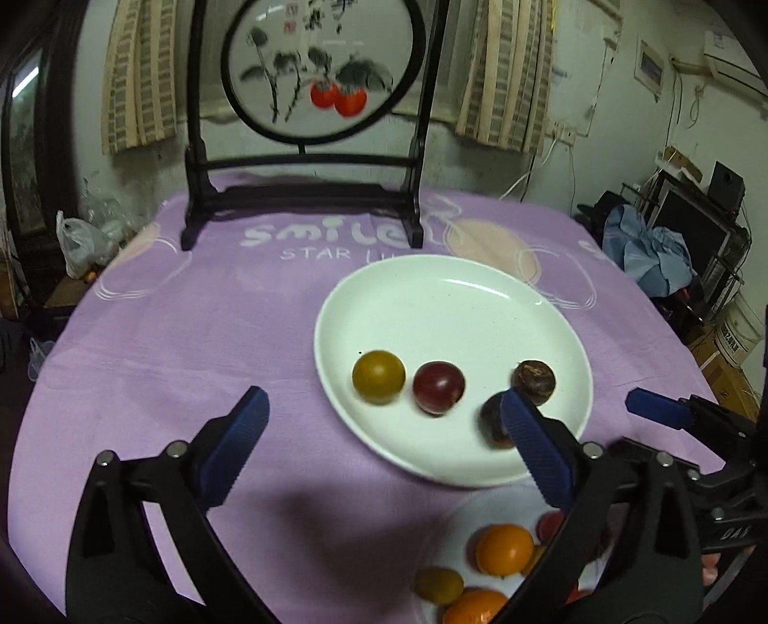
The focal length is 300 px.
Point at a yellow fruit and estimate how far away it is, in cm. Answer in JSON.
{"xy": [378, 377], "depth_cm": 19.6}
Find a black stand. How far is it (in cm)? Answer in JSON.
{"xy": [312, 72], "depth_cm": 29.0}
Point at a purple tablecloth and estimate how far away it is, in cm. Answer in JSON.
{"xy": [192, 336], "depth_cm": 23.7}
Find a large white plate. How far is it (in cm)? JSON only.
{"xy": [456, 317], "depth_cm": 30.1}
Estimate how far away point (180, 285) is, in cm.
28.3
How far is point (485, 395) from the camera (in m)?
0.232
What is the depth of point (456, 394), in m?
0.196
